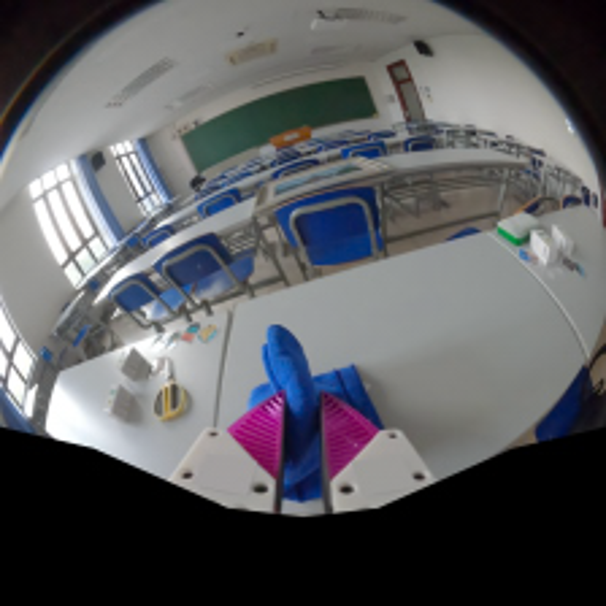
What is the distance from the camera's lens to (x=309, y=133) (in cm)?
444.1

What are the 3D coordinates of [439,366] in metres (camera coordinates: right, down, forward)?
(0.173, 0.082, 0.258)

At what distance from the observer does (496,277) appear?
0.314 metres

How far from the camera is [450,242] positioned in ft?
1.383

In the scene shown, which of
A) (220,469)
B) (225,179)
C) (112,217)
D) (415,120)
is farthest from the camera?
(415,120)

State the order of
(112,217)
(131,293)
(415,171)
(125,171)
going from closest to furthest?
1. (415,171)
2. (131,293)
3. (112,217)
4. (125,171)

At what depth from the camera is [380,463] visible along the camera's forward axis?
7.3cm

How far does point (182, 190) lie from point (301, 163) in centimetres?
603.8

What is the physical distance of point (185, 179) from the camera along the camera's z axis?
5.651 m

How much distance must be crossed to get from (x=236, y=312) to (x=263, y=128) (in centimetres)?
675.6

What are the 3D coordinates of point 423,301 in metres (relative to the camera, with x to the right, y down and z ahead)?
(0.190, -0.001, 0.341)

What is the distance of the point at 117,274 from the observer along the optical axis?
4.309 ft

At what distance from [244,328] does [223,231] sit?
69.2cm

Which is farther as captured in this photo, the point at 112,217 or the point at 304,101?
the point at 304,101

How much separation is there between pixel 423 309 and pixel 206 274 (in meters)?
0.998

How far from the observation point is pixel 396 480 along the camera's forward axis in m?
0.062

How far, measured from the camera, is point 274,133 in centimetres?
530.1

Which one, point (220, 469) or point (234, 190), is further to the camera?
point (234, 190)

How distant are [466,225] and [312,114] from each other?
584.1 centimetres

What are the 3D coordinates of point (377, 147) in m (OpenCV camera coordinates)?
(0.596, -1.247, 1.540)

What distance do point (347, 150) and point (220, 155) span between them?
18.076ft

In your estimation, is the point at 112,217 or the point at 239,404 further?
the point at 112,217

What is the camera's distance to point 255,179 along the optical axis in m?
1.780
